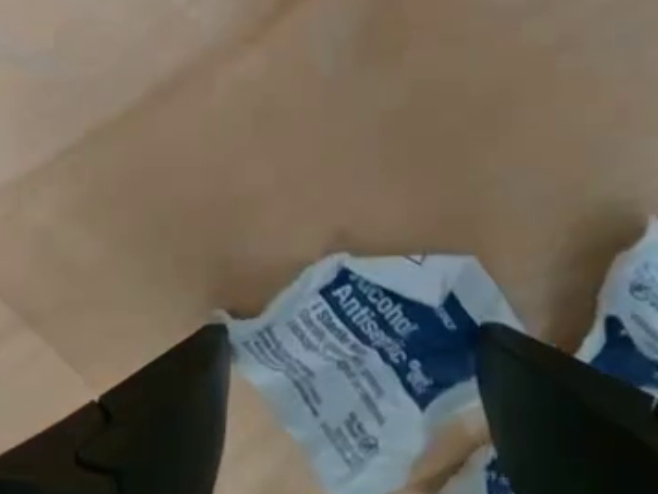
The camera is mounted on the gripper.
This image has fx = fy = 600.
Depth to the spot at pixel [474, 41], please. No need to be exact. The camera is 9 centimeters from the spot at pixel [474, 41].
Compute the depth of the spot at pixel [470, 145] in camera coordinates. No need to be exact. 10 centimeters from the camera.
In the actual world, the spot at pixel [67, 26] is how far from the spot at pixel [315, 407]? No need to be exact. Straight line: 8 centimeters.
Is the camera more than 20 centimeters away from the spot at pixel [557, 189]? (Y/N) N
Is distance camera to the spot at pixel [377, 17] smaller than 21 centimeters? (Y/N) Y
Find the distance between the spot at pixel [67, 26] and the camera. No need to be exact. Looks like 9 centimeters.
